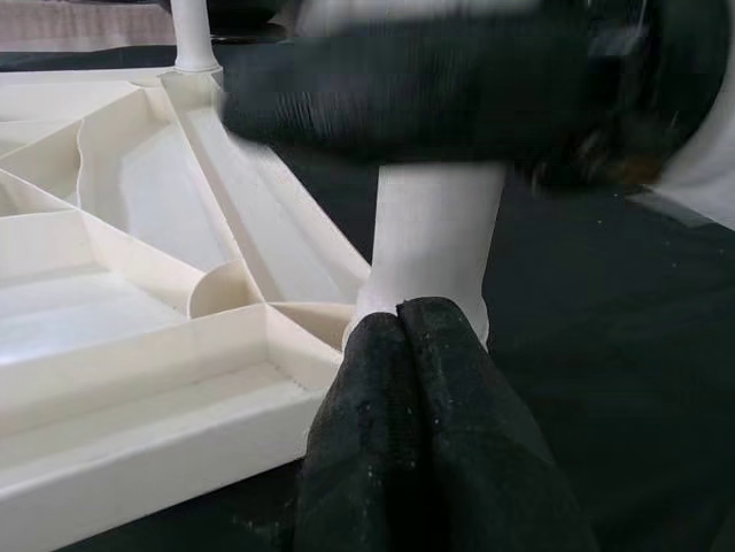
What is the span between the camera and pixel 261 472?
158 mm

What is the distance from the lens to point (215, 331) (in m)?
0.18

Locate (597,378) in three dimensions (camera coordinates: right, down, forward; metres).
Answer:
(0.108, 0.050, 0.221)

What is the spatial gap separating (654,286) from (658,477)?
14.2cm

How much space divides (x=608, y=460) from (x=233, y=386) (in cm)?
15.2

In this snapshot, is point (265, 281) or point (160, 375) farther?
point (265, 281)

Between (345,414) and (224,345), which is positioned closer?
(345,414)

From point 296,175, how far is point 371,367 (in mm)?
318

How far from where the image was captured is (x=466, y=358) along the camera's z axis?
2.75 inches

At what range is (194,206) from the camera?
0.987ft

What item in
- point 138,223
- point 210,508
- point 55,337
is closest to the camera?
point 210,508

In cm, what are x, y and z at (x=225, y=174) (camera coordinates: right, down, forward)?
(-9.8, -6.8, 32.4)

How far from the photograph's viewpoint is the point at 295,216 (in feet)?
0.93

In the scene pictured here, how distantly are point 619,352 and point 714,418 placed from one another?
4.7 centimetres

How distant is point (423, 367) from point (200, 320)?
13.1 centimetres

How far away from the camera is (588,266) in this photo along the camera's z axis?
301mm

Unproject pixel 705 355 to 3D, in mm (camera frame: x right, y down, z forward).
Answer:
(172, 42, 238)

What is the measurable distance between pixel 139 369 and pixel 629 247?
1.013 feet

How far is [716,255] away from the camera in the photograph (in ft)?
1.05

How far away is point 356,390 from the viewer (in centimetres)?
6.6

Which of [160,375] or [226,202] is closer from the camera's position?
[160,375]

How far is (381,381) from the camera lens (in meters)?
0.07

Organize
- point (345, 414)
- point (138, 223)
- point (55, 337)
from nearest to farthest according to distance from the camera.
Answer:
point (345, 414) < point (55, 337) < point (138, 223)
